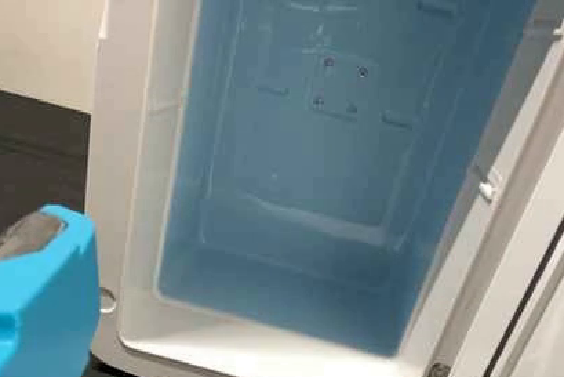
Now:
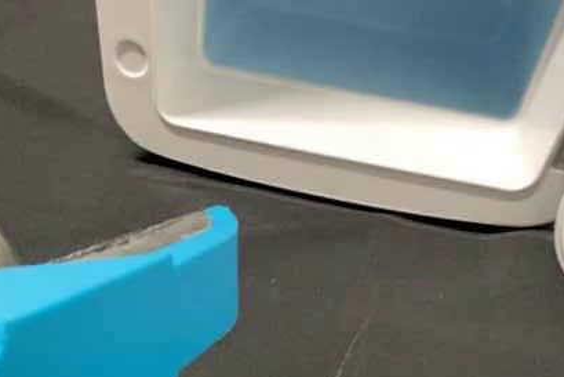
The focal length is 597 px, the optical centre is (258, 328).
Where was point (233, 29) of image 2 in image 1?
[183, 270]
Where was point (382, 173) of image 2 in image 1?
out of view
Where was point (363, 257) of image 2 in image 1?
out of view
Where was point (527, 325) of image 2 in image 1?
out of view
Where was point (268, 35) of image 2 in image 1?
[210, 274]
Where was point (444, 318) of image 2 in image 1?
out of view
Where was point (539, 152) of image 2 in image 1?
out of view
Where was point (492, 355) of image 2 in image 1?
out of view
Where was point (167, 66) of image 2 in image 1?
[130, 305]
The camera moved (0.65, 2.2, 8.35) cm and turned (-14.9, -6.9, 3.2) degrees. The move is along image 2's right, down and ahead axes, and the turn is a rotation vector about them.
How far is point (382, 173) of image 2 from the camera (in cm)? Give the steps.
In image 1: out of view, so can't triangulate
Depth by eye: about 34.2 cm
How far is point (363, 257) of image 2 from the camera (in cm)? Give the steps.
In image 1: out of view, so can't triangulate
Depth by eye: about 32.8 cm
